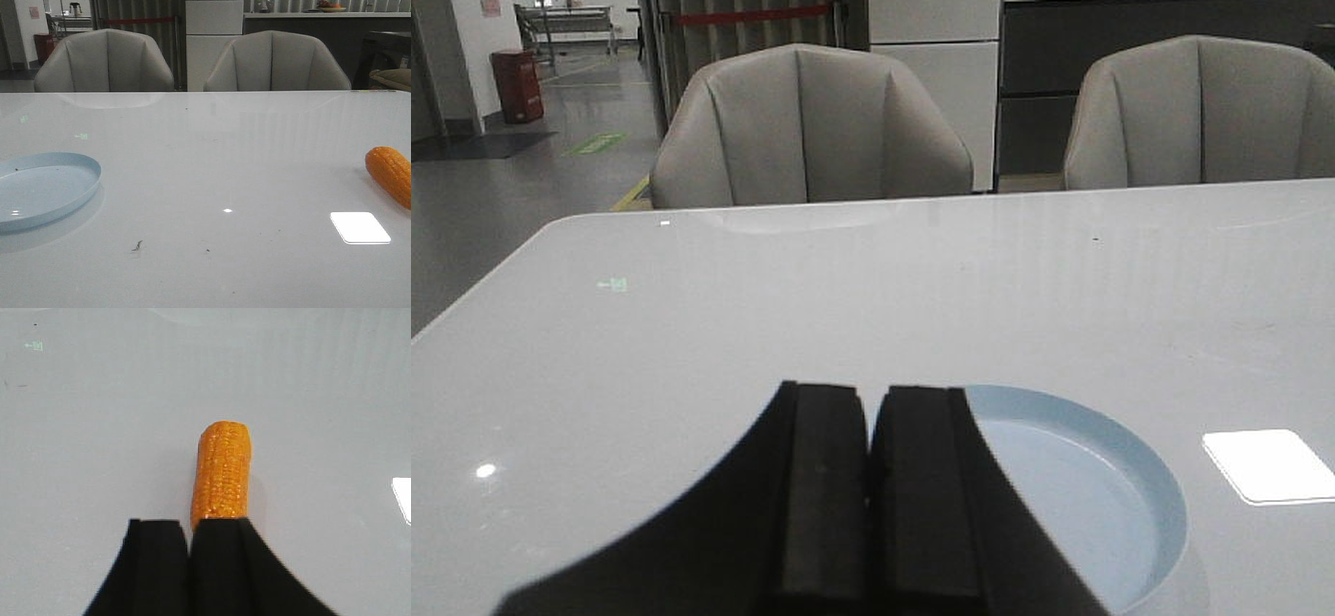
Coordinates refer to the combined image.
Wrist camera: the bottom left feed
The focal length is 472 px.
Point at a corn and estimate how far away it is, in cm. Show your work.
Position in the image: (223, 471)
Edges: (196, 474), (249, 478)
Size in the image = sqrt((249 - 196)**2 + (478 - 474)**2) = 53 px
Actual size ~ 3.9 cm
Depth = focal length * actual size / size in the image = 472 * 3.9 / 53 = 34.7 cm
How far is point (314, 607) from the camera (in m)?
0.079
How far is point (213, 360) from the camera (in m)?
0.617
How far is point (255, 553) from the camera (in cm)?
9.6
